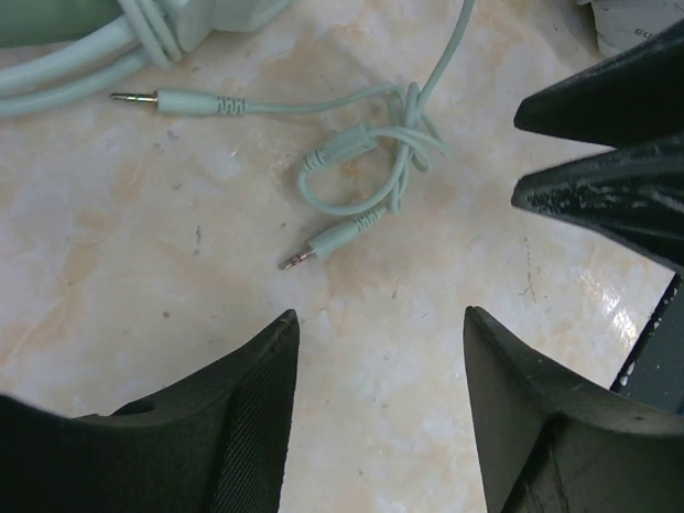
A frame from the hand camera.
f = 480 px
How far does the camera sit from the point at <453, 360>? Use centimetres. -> about 23.4 cm
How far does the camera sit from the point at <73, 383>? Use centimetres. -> about 17.4 cm
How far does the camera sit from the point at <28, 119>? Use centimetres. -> about 17.0 cm
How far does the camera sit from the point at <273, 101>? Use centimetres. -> about 20.2 cm
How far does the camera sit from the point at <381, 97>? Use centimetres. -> about 22.1 cm
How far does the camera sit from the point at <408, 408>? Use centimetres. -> about 22.4 cm
